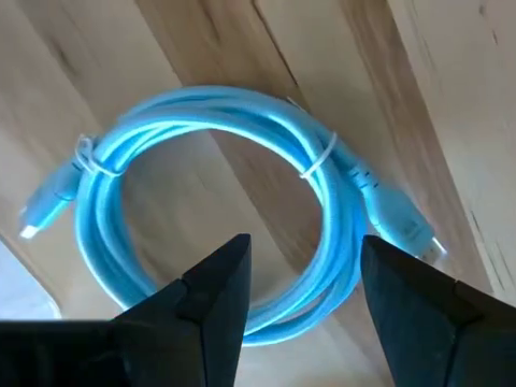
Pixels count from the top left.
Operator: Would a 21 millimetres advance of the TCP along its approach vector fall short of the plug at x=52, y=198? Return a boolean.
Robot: true
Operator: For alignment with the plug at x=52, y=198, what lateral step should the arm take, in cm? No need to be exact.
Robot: 11 left
